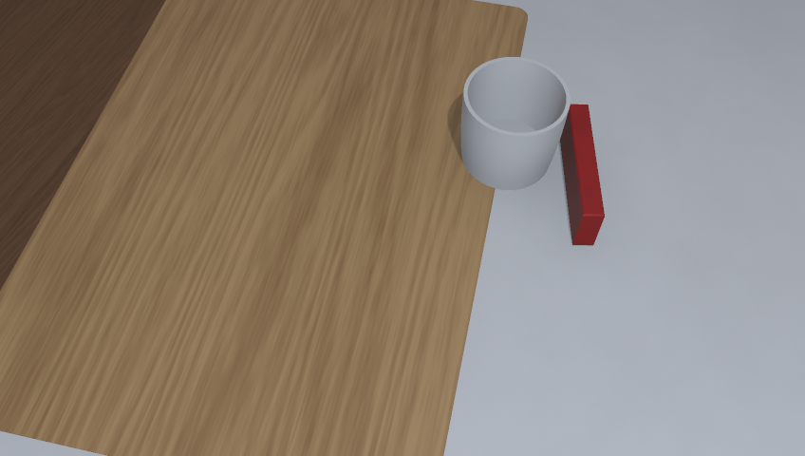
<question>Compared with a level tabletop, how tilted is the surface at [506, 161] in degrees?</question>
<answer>88</answer>
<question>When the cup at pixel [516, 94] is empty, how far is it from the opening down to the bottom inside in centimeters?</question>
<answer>4.9</answer>
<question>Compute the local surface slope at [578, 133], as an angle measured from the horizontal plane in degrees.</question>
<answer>1</answer>
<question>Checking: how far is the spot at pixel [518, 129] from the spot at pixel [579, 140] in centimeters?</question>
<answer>5.0</answer>
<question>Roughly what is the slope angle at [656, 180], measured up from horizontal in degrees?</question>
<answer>0</answer>
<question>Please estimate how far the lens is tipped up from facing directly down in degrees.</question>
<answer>34</answer>
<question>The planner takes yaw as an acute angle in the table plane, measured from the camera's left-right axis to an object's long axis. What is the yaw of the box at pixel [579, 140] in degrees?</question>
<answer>89</answer>
